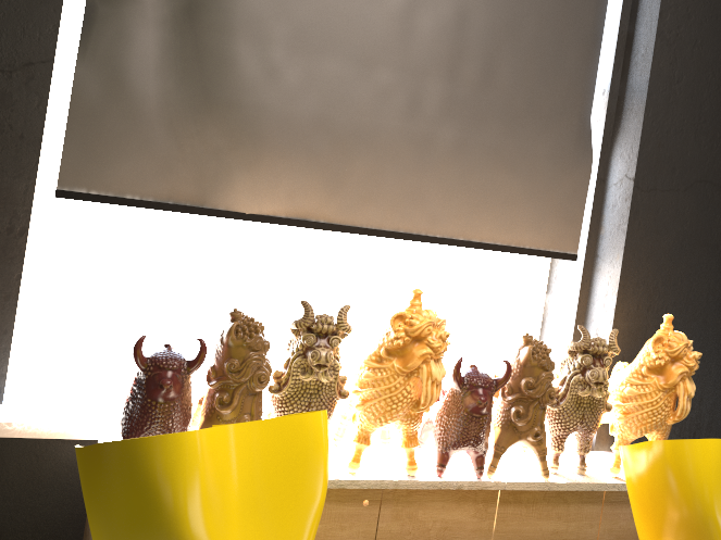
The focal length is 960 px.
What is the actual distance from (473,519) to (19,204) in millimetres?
1948

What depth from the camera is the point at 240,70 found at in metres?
3.59

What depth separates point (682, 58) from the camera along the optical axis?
158 inches

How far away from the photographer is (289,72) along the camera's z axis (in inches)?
144

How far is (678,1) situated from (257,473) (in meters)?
2.72

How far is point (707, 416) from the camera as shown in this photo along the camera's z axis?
14.1ft

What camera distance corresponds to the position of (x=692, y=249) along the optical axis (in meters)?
4.16

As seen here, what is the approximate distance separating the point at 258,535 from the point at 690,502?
133 centimetres

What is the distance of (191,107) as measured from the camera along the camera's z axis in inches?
141

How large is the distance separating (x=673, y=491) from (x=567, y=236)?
147 cm

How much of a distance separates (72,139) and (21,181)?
224mm

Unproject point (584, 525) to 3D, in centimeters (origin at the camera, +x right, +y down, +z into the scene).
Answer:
(85, 96, 368)

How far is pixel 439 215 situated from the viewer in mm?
3972

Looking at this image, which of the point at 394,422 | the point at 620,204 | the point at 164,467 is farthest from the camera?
the point at 620,204

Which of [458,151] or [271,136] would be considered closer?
[271,136]

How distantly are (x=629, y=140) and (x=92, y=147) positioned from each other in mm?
2196

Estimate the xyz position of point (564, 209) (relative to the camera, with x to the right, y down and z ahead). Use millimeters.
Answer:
(896, -265, 4162)

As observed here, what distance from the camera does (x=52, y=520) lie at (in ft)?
11.9

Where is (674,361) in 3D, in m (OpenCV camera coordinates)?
(1.19, 0.35, 3.63)

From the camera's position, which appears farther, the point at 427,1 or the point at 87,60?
the point at 427,1

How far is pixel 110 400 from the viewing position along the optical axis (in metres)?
3.76

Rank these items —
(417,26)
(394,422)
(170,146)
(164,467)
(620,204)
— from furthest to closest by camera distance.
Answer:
(620,204) > (417,26) > (170,146) > (394,422) > (164,467)

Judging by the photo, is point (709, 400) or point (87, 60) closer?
point (87, 60)
